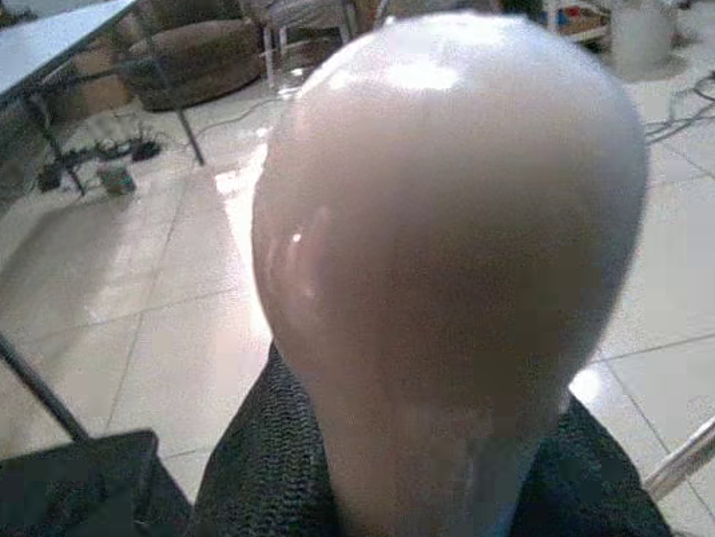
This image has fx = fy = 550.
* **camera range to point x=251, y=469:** 59mm.
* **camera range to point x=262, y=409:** 64mm.
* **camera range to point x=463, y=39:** 56mm.
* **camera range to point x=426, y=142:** 49mm.
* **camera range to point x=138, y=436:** 822mm.
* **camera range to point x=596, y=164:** 52mm.
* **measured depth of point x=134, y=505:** 689mm.
